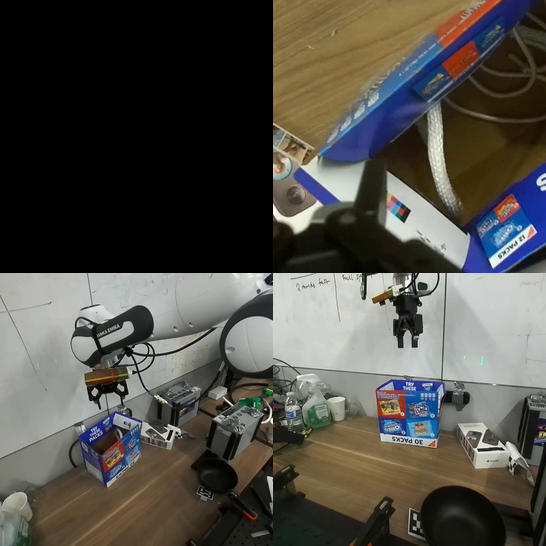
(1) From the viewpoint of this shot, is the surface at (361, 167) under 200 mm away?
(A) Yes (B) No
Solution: B
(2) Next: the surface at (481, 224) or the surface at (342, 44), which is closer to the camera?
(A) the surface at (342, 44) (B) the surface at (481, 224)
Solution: B
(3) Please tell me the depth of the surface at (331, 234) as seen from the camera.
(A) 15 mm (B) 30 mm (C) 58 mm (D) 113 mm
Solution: D
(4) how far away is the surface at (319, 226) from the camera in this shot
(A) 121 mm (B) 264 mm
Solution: A
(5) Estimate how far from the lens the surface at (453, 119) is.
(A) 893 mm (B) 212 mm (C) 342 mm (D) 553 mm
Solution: D
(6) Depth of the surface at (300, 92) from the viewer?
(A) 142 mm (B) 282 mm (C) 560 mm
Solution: C
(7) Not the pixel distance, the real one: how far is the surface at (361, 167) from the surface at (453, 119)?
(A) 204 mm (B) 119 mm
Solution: A
